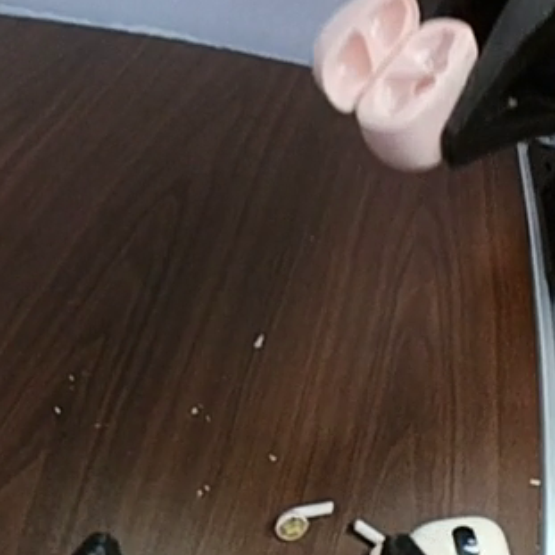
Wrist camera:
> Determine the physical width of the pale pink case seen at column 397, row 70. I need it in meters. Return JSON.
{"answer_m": 0.043}
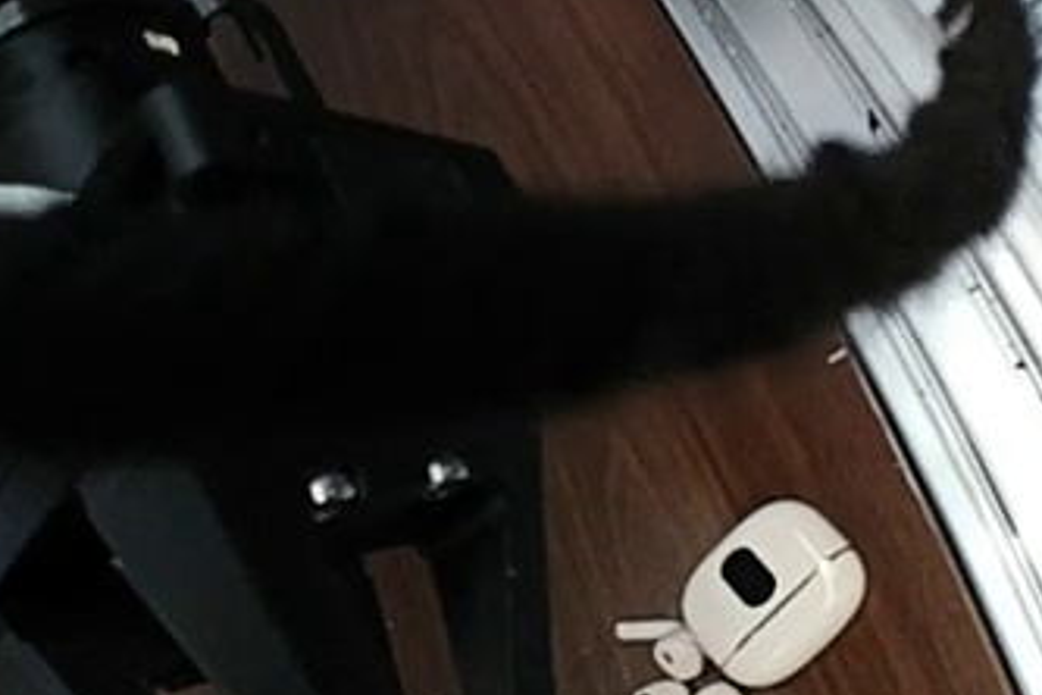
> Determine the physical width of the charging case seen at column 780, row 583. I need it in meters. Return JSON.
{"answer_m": 0.053}
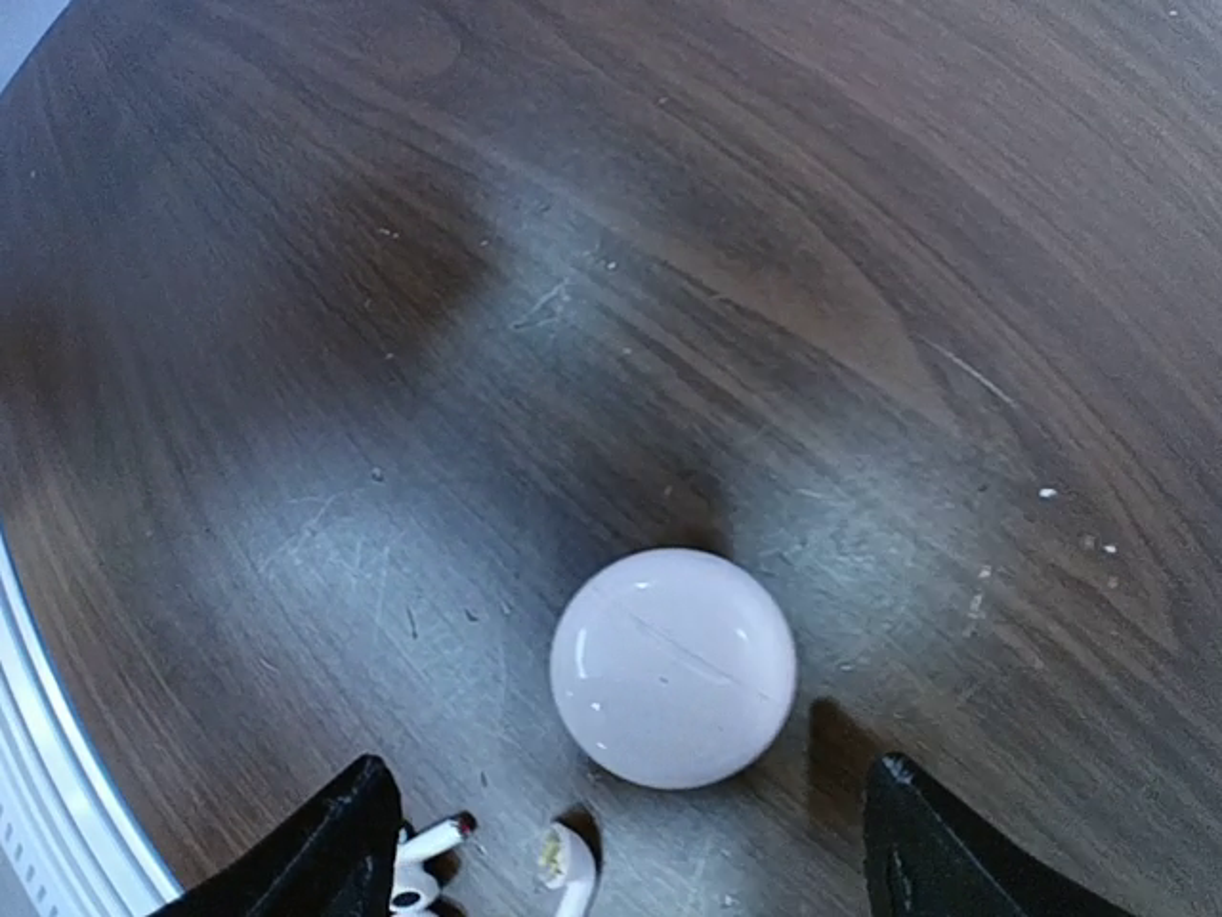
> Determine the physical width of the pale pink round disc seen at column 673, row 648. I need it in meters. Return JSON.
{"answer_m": 0.049}
